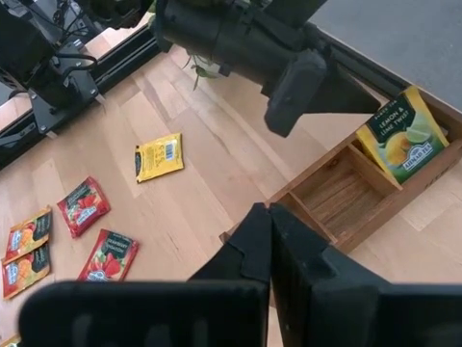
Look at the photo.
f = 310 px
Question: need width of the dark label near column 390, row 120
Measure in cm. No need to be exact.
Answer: 3 centimeters.

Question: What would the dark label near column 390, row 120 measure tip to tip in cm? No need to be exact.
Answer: 5 centimeters.

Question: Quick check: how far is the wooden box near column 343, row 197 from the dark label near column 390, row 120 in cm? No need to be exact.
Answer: 9 centimeters.

